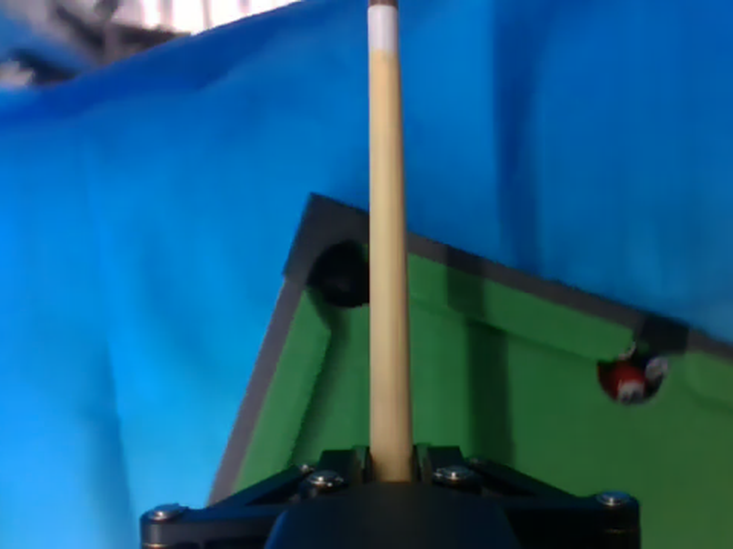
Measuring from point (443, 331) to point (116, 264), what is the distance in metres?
0.175

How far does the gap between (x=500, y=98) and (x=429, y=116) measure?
0.040 m

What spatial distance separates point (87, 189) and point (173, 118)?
0.188 ft

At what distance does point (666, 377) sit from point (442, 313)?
0.381 ft

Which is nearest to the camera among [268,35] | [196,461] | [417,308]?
[417,308]

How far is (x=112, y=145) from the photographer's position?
14.28 inches

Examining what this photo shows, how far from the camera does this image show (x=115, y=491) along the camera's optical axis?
37.6cm

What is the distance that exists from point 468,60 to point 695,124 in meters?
0.134

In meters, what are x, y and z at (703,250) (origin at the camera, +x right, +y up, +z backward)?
(0.191, 0.013, -0.384)

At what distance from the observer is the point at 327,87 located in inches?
14.39

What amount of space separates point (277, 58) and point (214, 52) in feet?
0.109

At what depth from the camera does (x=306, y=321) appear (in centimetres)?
30.3

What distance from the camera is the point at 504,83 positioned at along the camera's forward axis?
1.214ft

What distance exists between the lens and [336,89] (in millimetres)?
366

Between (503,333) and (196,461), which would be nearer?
(503,333)

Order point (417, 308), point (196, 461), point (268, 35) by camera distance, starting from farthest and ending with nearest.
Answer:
point (196, 461) > point (268, 35) > point (417, 308)

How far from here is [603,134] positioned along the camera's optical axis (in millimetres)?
376

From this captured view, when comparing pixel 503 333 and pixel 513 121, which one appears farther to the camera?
pixel 513 121

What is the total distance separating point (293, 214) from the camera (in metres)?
0.370

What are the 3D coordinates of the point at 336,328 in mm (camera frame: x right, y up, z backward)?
(-14, -25, -321)

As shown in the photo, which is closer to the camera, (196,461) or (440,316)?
(440,316)

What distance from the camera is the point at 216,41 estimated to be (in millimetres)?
334

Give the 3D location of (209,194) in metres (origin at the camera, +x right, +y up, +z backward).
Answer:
(-0.082, 0.042, -0.367)
